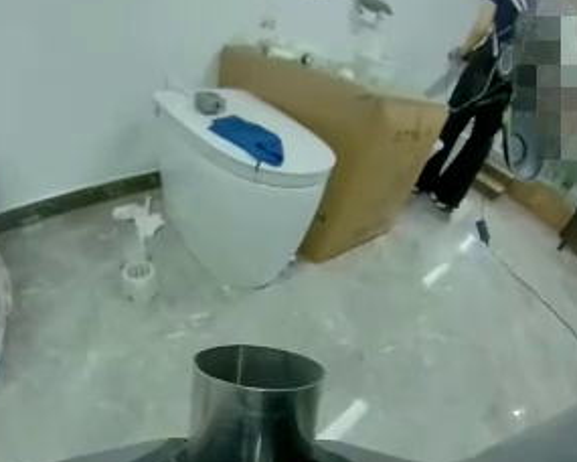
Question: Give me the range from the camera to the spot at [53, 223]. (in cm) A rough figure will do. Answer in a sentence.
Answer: In this image, the depth of the spot at [53, 223] is roughly 104 centimetres.

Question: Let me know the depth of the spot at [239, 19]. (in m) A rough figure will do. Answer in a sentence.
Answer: The camera sees the spot at [239, 19] at a depth of 1.23 metres.

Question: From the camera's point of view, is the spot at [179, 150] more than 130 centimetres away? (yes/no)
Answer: no

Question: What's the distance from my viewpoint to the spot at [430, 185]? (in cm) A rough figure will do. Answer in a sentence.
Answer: The range from the camera to the spot at [430, 185] is 199 centimetres.

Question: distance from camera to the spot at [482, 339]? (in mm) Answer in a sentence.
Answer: The spot at [482, 339] sits 1121 millimetres from the camera.

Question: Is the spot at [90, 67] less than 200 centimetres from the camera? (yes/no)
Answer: yes

